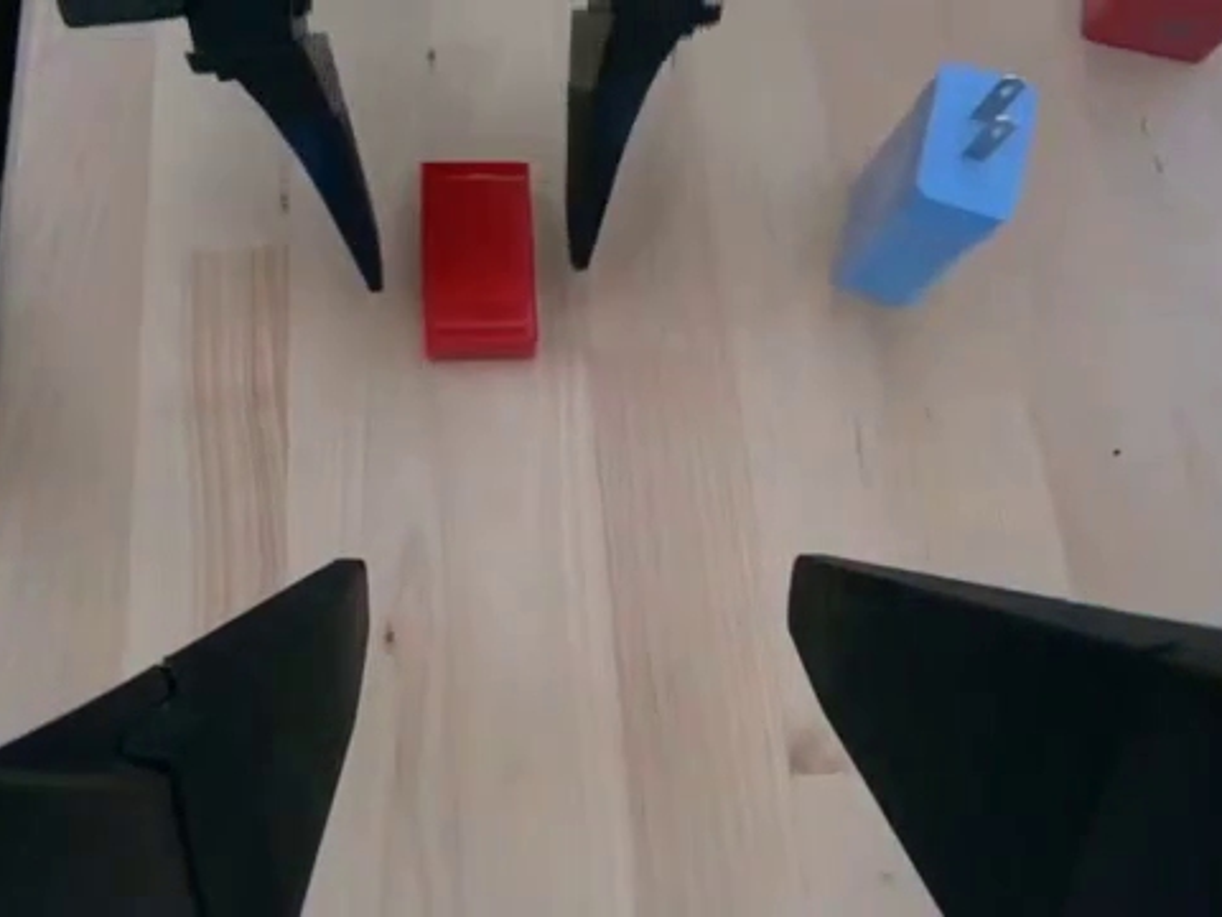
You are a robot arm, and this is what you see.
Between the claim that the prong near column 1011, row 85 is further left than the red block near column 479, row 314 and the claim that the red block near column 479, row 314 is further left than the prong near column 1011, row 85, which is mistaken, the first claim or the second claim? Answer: The first claim
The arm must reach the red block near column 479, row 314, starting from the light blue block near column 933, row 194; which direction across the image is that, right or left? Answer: Left
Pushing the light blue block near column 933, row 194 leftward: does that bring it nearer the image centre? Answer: Yes
